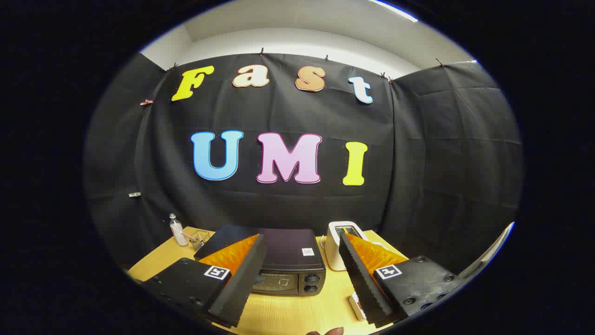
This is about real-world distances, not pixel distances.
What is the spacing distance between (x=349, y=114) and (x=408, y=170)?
2.017ft

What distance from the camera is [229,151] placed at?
0.760 m

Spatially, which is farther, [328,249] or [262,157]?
[262,157]

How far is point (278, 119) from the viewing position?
81.3cm

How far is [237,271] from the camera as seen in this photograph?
7.2 centimetres

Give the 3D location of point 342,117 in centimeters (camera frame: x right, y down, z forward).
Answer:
(25.9, -41.7, 90.0)

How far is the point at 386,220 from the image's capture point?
3.282ft

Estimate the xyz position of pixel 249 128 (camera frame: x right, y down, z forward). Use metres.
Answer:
(-0.292, -0.288, 0.780)

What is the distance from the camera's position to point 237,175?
778mm

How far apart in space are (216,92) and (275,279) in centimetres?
107.3

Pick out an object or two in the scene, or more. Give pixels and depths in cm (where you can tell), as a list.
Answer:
- wooden table (288, 311)
- white appliance (335, 246)
- dark toaster oven (288, 260): 30.1 cm
- small clear bottle (176, 230)
- wire basket (199, 239)

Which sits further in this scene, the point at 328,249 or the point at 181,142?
the point at 181,142

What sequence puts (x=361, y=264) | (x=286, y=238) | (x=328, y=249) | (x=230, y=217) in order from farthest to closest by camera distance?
(x=230, y=217)
(x=328, y=249)
(x=286, y=238)
(x=361, y=264)

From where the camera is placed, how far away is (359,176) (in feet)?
3.098

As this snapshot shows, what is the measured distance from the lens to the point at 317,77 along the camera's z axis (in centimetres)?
84.4

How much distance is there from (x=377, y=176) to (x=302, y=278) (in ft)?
3.028

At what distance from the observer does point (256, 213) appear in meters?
0.807

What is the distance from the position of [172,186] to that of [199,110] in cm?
55.2
